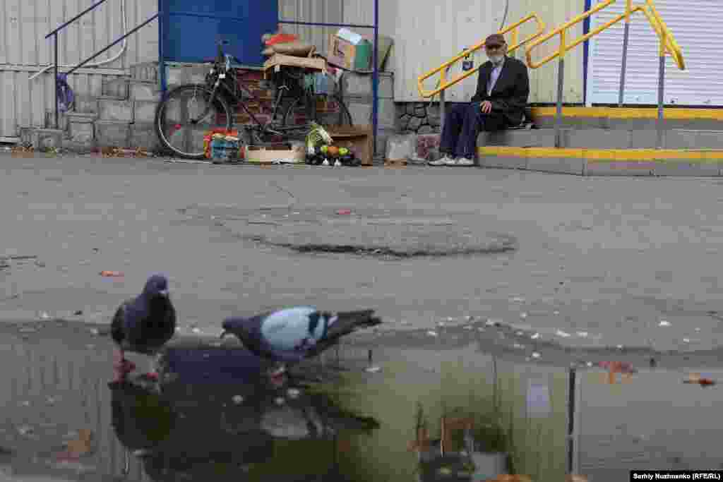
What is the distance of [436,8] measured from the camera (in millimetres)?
12883

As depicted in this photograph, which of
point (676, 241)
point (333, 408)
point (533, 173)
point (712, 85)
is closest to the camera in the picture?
point (333, 408)

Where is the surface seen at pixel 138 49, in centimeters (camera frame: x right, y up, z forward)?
(-296, 254, 1263)

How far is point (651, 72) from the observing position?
12461mm

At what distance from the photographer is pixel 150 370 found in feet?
11.2

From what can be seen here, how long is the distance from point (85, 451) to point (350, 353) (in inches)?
51.9

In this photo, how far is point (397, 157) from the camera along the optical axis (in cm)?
1253

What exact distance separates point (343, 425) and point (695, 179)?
26.1 ft

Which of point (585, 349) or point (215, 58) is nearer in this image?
point (585, 349)

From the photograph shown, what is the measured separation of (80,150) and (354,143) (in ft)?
11.2

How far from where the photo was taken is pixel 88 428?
291 centimetres

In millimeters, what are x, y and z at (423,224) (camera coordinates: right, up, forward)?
(404, 106, 6223)

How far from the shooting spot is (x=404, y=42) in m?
13.0

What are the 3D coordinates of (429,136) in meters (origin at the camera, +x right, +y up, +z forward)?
(0.90, 1.38, 12.55)

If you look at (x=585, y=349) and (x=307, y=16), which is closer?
(x=585, y=349)

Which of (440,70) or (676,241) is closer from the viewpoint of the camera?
(676,241)

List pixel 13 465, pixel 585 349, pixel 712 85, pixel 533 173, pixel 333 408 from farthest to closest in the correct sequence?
1. pixel 712 85
2. pixel 533 173
3. pixel 585 349
4. pixel 333 408
5. pixel 13 465

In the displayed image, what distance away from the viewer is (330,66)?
12.7 m

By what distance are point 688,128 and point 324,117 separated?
466cm

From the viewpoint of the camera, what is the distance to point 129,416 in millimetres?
3041

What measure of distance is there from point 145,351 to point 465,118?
8.92 m

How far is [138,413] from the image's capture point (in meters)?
3.06

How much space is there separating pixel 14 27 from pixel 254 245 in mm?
8202
